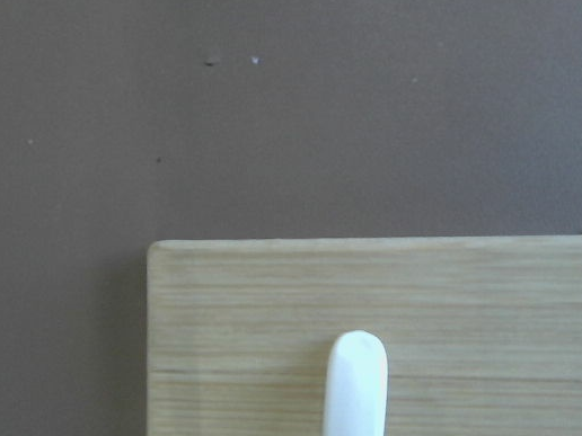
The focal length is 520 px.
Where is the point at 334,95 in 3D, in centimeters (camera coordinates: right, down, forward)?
(1.5, -4.3, 18.0)

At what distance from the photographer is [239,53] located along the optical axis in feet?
0.60

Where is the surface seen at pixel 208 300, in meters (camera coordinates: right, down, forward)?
(-0.026, 0.026, 0.167)

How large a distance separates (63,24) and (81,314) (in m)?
0.11

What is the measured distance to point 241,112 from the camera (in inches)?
7.24

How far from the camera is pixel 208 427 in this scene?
16.5cm

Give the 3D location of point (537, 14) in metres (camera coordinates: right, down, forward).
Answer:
(0.083, -0.068, 0.172)

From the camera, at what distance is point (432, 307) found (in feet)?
0.52

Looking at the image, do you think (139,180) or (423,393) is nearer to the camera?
(423,393)

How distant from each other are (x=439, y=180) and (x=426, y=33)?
0.167ft

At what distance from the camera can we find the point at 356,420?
0.479ft

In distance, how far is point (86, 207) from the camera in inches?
7.50

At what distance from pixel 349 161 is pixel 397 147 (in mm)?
17

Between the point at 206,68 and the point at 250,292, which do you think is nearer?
the point at 250,292

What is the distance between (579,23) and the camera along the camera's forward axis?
170 millimetres

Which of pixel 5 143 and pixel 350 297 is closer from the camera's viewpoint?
pixel 350 297

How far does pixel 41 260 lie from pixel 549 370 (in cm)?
17.4

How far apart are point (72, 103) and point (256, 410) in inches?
4.99

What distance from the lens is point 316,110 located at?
0.18m

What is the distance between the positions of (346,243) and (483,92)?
7.0cm

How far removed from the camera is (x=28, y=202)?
0.19m
